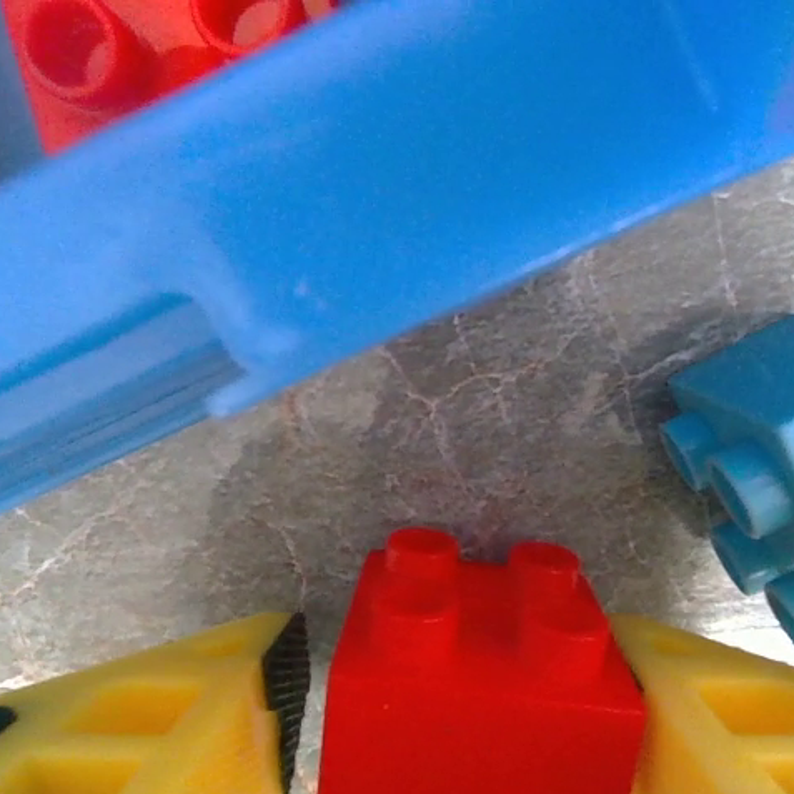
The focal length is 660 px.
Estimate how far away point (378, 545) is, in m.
0.094
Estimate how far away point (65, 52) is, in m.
0.066
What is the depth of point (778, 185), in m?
0.084
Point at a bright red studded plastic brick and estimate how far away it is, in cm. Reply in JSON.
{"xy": [483, 678], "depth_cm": 6.5}
